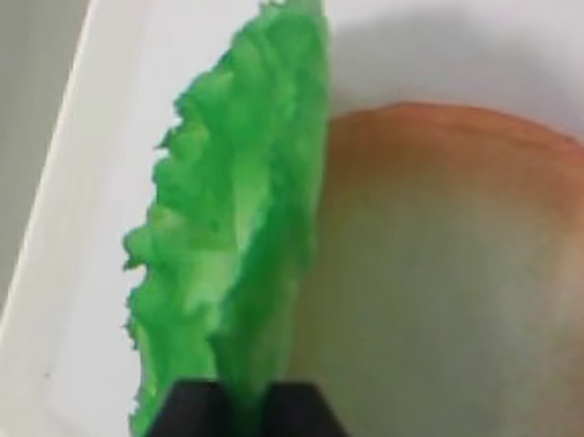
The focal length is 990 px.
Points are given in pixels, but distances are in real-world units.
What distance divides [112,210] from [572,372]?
119 mm

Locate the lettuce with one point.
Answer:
(230, 224)

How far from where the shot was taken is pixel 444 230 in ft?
0.581

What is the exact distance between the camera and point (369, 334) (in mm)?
185

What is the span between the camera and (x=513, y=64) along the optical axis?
0.189 meters

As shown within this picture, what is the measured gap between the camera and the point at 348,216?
0.186 meters

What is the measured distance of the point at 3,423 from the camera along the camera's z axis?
0.264 metres

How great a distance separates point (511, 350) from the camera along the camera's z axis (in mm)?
173

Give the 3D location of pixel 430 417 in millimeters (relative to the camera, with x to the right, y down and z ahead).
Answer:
(25, 36, 181)

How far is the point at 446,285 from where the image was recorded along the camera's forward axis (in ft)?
0.583

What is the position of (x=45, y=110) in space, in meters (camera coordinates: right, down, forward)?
(-0.060, -0.026, 0.241)

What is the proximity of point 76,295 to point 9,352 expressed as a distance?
1.14 inches

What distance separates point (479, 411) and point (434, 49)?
0.070 meters

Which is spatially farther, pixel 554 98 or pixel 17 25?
pixel 17 25

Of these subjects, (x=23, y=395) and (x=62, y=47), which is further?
(x=23, y=395)

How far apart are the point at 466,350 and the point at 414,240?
0.022m

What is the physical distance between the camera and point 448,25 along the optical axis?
195mm

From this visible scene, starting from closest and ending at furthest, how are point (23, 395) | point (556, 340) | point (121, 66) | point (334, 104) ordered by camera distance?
point (556, 340), point (334, 104), point (121, 66), point (23, 395)
